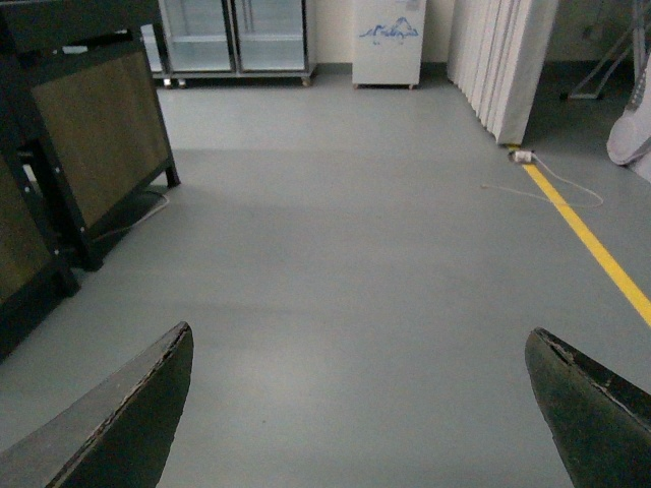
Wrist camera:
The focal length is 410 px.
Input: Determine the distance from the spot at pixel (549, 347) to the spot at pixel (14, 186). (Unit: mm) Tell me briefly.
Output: roughly 1229 mm
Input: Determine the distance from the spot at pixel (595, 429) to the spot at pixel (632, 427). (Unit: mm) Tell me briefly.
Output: roughly 9 mm
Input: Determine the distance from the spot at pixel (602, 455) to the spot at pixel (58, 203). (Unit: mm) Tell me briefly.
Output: roughly 1344 mm
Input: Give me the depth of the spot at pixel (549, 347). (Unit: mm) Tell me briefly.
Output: It's 90 mm away.
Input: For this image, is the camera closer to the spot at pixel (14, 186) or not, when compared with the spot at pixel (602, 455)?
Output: no
